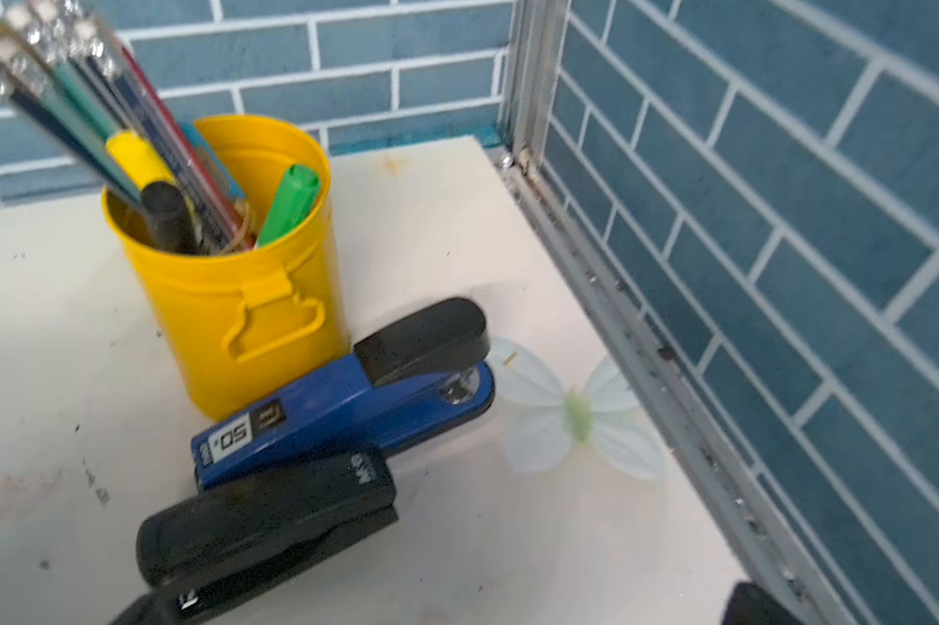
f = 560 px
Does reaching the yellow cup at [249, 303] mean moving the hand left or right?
Left
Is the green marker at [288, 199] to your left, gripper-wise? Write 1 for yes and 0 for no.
1
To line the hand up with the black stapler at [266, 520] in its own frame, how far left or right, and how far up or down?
Left: 6.4 cm, then down: 8.4 cm
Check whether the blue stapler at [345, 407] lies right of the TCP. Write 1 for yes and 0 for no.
0
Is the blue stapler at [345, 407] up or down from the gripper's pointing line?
Down
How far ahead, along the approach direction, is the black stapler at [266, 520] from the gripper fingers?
Around 9.3 cm
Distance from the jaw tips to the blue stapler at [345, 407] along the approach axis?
Around 14.0 cm
